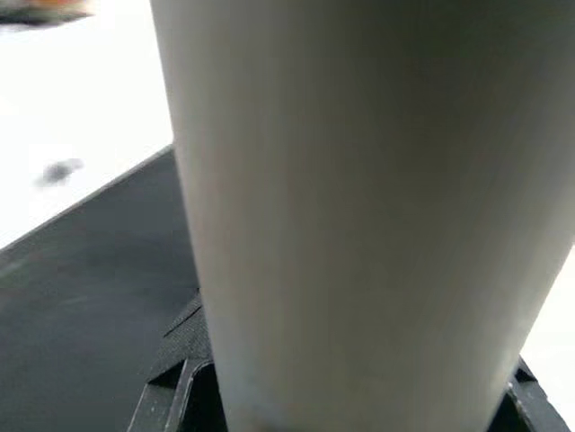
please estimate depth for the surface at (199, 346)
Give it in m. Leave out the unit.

0.069

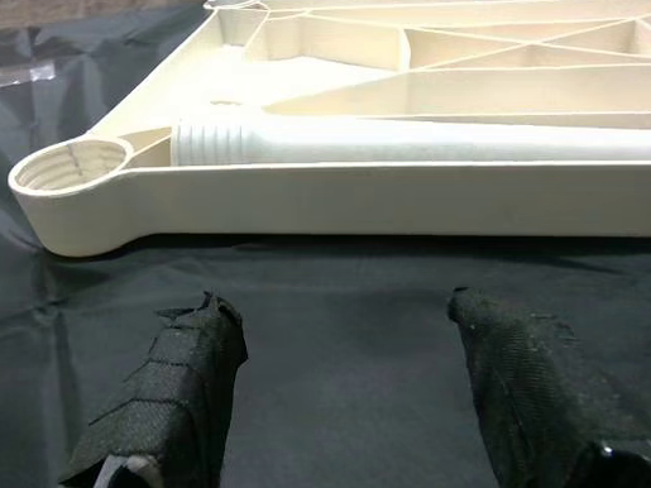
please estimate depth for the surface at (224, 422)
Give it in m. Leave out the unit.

0.084

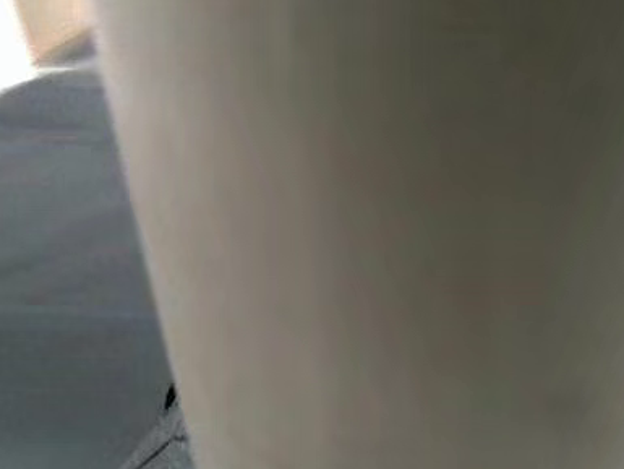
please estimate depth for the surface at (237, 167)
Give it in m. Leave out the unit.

0.043

